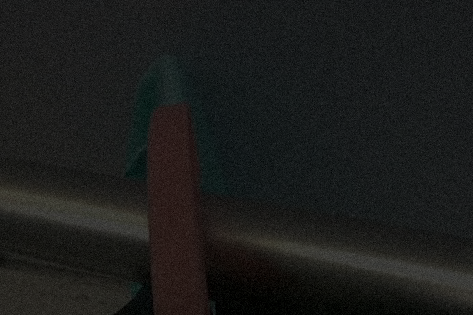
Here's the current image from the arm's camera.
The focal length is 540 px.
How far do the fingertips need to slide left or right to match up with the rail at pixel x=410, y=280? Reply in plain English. From here, 4.1 centimeters to the right.
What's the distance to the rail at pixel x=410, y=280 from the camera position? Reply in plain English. Around 10.2 centimeters.
